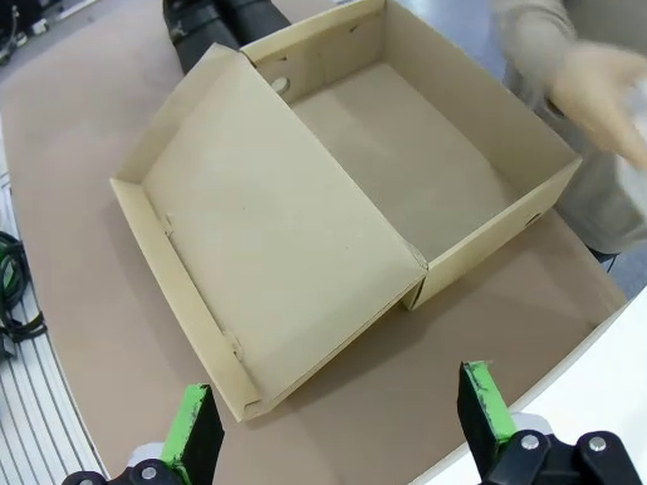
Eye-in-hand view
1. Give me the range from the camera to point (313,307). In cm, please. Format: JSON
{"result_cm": 40.2}
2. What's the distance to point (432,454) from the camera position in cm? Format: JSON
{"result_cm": 39.8}
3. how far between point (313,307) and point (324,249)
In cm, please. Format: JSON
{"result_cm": 5.3}
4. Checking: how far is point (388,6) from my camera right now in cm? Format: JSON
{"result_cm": 53.9}
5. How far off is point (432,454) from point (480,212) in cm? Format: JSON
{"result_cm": 27.6}
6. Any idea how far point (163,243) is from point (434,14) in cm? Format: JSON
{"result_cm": 212.8}
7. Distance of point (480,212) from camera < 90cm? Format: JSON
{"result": true}
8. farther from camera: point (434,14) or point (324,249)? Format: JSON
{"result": "point (434,14)"}
